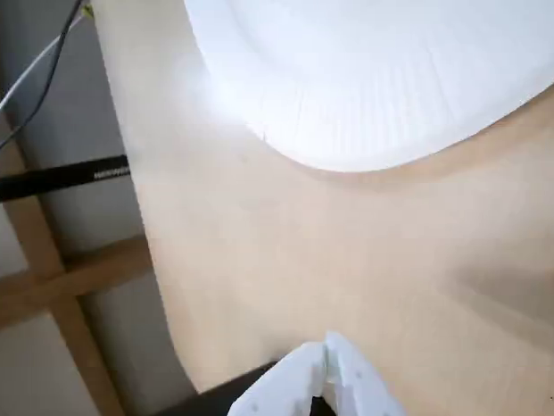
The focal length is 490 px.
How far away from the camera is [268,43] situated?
0.192 m

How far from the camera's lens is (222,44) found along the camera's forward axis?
0.712 feet

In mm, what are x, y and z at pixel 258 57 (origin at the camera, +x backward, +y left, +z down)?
(-199, 9, -64)

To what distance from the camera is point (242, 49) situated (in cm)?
20.7

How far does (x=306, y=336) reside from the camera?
0.245 m

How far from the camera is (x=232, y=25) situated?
8.22 inches

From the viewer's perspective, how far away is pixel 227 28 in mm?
212

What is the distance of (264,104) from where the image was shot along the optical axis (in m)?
0.204

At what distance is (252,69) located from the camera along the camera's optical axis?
0.205 metres

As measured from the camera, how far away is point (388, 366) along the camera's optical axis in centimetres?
19.7
